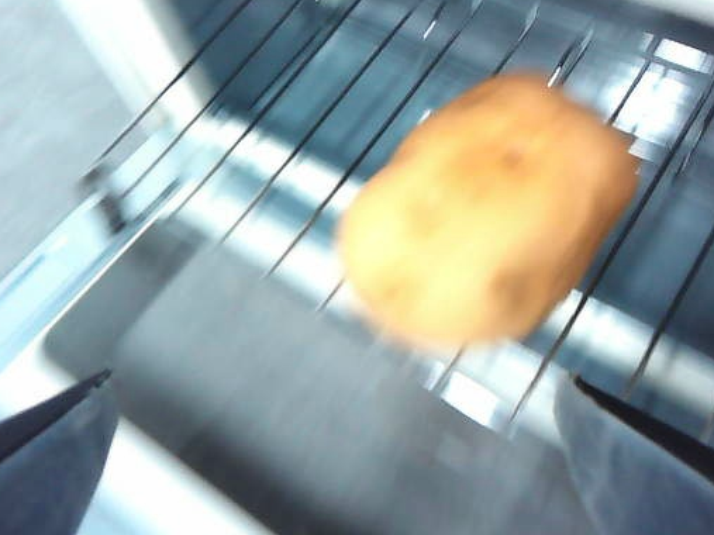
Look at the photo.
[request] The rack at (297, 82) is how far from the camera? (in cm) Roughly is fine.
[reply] roughly 30 cm
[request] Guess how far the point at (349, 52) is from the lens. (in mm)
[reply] roughly 309 mm
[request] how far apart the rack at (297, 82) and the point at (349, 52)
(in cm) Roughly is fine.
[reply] roughly 3 cm
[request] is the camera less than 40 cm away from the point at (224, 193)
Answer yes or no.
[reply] yes
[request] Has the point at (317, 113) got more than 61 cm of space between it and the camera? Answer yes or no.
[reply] no
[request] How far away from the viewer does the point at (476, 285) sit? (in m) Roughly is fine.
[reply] roughly 0.15 m
